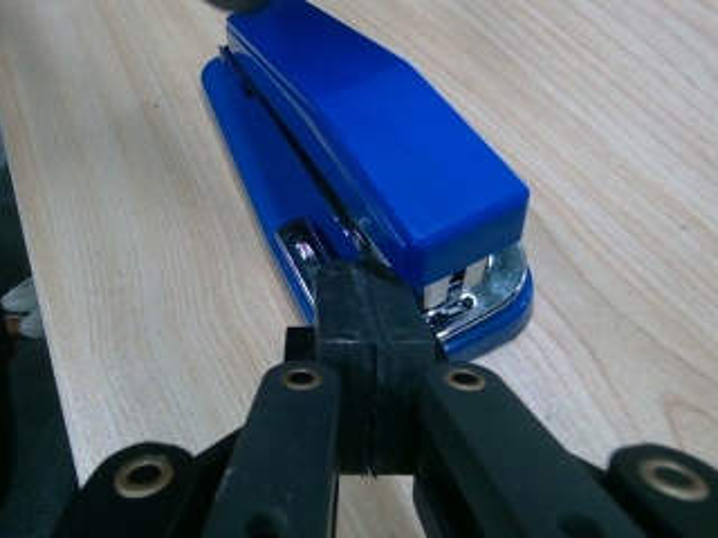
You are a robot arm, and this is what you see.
nearer the camera? the surface at column 19, row 23 or the surface at column 214, row 220
surface at column 214, row 220
Which is the closer of the two, the surface at column 452, row 350 or the surface at column 348, row 216?
surface at column 348, row 216
Which is nearer to the camera, would you say: the surface at column 696, row 84 or the surface at column 75, row 370?
surface at column 75, row 370
Guess how far the surface at column 559, row 265 is from the lens. In mm, please. Digits only.
138
